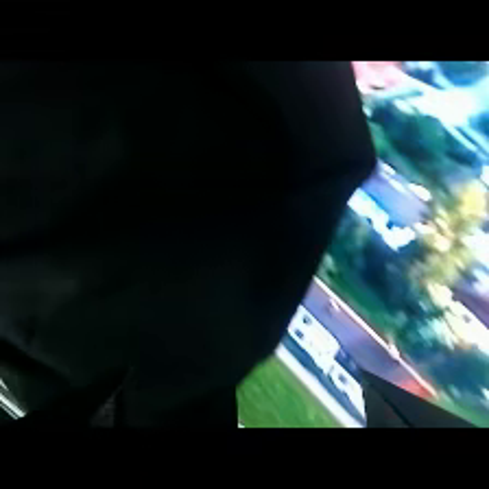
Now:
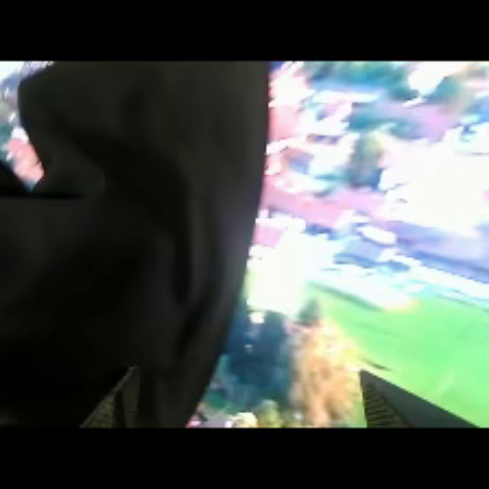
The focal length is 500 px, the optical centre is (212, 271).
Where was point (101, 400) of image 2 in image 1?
on the gripper
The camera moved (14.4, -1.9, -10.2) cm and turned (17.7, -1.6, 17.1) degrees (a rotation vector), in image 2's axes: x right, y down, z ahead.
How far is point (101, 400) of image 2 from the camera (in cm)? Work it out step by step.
Same point in image 1: it moves with the camera, so can't triangulate
Depth by eye ~ 15.9 cm
